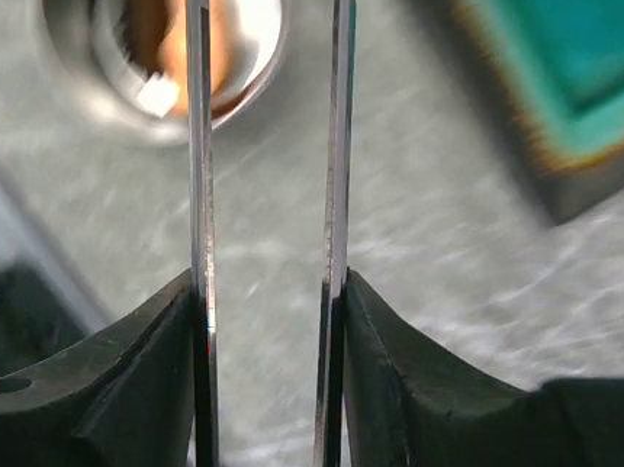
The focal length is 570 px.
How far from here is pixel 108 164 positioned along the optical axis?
33.7 cm

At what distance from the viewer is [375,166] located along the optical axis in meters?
0.332

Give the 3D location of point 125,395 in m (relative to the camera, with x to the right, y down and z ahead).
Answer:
(-0.026, 0.022, 0.079)

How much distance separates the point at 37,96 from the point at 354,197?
19.7 centimetres

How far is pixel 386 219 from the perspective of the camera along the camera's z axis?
1.121 ft

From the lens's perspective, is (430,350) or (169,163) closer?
(430,350)

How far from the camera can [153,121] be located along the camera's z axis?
1.052ft

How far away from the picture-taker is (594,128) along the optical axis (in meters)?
0.308

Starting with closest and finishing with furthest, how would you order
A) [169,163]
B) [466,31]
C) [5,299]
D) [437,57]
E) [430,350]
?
1. [430,350]
2. [466,31]
3. [437,57]
4. [169,163]
5. [5,299]

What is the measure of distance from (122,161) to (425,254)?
191mm

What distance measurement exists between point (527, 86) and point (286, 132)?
5.23 inches

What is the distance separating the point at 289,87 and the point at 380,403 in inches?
10.40

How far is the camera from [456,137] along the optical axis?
32.6 cm

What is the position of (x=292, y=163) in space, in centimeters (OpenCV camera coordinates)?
(-1.2, -4.1, 33.3)

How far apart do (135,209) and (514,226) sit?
22.8 centimetres

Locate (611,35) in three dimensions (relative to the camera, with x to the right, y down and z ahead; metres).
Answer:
(0.157, -0.104, 0.298)

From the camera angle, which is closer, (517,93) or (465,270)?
(517,93)

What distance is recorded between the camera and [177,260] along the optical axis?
35.4 centimetres

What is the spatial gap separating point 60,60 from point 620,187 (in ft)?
0.968

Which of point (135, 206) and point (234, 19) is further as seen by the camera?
point (135, 206)

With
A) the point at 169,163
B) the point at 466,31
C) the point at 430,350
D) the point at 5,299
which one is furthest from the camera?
the point at 5,299

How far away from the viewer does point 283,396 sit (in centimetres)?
38.0

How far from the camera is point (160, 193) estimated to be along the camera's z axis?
0.341 m
